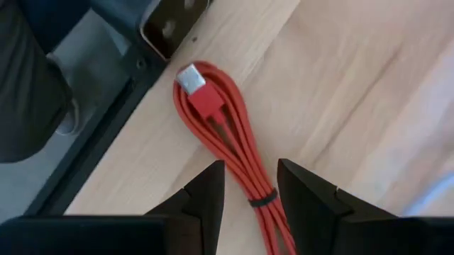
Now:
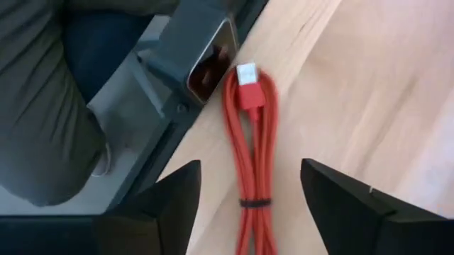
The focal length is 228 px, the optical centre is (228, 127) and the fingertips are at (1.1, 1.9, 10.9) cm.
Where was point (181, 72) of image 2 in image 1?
[132, 17]
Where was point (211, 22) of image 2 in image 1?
out of view
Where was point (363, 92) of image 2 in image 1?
[342, 63]
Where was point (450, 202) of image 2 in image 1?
[408, 180]
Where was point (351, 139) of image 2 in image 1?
[323, 114]
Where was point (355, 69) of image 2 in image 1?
[337, 36]
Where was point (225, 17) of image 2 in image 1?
out of view
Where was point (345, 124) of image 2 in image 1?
[319, 97]
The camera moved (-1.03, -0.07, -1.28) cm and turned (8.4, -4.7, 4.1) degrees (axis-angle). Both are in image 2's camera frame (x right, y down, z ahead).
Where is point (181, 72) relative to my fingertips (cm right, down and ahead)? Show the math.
Same point in image 1: (132, 17)
Lens distortion: small
Corrected for the turn = (132, 17) rotated by (-8.4, 4.7, -4.1) degrees = (152, 64)
Disparity in x = 152 − 181 = -29 px
Pixels from centre = 152 − 228 = -76 px
Depth = (focal length × move right − pixels from centre × move ahead) / disparity = (228 × (-1.03) − (-76) × (-1.28)) / (-29) = (-234.84 − 97.28) / (-29) = -332.12 / (-29) = 11.5 cm
Right of the camera = (x − centre x) × depth / focal length = (181 − 228) × 11.5 / 228 = -2.4 cm
Down from the camera = (y − centre y) × depth / focal length = (72 − 127) × 11.5 / 228 = -2.8 cm
Offset = (right, down, depth) − fingertips = (-2.4, -2.8, 11.5) − (1.1, 1.9, 10.9) = (-3.5, -4.7, 0.6) cm
Between the fingers? no
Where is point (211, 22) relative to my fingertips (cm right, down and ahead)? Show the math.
Same point in image 1: out of view, so can't triangulate
Estimated depth ≈ 11.2 cm
Right of the camera = (x − centre x) × depth / focal length = (211 − 228) × 11.2 / 228 = -0.8 cm
Down from the camera = (y − centre y) × depth / focal length = (22 − 127) × 11.2 / 228 = -5.2 cm
Offset = (right, down, depth) − fingertips = (-0.8, -5.2, 11.2) − (1.1, 1.9, 10.9) = (-1.9, -7.1, 0.3) cm
Between the fingers? no
